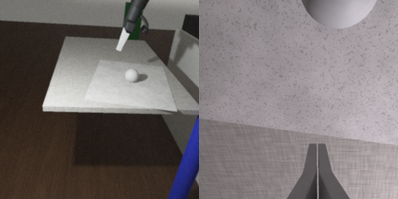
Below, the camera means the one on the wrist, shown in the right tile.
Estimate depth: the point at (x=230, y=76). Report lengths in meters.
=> 0.286 meters.
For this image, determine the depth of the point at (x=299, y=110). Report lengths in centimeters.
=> 29.8 centimeters.
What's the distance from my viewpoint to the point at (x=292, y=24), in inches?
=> 9.5 inches.
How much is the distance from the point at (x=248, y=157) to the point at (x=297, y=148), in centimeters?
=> 8.5 centimeters.
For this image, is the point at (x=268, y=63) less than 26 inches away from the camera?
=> Yes.
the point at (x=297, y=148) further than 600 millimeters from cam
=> No.
